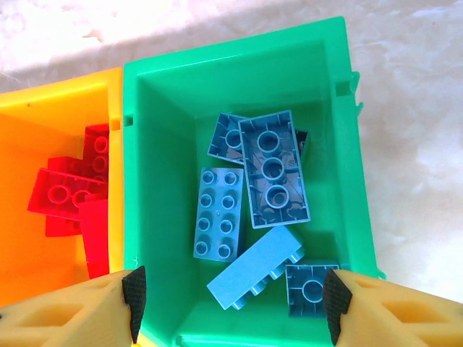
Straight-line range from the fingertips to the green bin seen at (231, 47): 0.113m.
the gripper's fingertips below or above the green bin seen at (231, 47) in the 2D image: Below.
